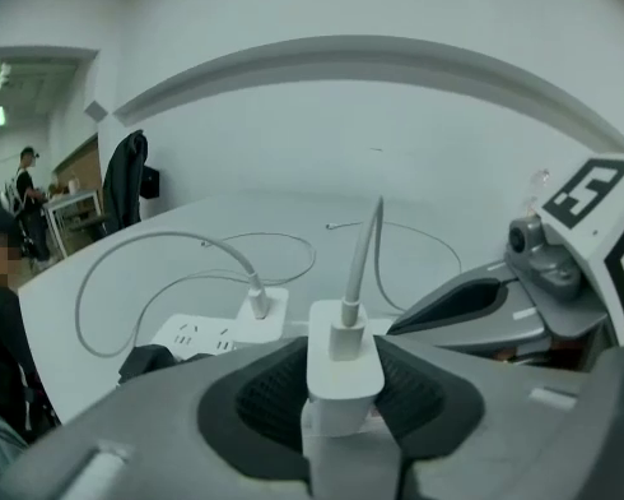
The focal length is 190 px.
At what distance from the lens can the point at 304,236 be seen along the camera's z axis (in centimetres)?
43.5

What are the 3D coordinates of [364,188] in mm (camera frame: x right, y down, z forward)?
(275, -330, 962)

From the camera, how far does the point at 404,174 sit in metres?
0.861

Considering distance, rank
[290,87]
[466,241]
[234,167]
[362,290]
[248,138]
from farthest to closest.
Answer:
[234,167], [248,138], [290,87], [466,241], [362,290]

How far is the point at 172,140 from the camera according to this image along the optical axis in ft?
4.111

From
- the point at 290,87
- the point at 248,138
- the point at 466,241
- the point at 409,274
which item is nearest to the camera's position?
the point at 409,274

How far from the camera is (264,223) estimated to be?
512mm

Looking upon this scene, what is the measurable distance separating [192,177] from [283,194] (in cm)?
93.1

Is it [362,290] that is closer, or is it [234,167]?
[362,290]

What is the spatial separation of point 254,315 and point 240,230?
0.394 m

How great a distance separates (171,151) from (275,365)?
1857 millimetres

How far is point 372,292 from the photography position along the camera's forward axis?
259mm

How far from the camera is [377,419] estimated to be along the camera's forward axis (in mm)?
110

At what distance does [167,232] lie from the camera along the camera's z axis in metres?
0.090

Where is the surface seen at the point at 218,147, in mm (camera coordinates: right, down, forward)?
(-636, -671, 1148)

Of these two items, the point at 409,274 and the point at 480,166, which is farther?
the point at 480,166

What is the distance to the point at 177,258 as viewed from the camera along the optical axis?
343 mm

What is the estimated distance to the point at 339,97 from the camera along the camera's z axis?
2.660ft

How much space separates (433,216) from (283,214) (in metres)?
0.537

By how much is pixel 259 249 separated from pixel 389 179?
80.6cm

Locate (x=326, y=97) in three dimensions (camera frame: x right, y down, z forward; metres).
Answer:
(0.053, -0.782, 0.830)

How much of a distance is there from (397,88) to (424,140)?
0.961 ft
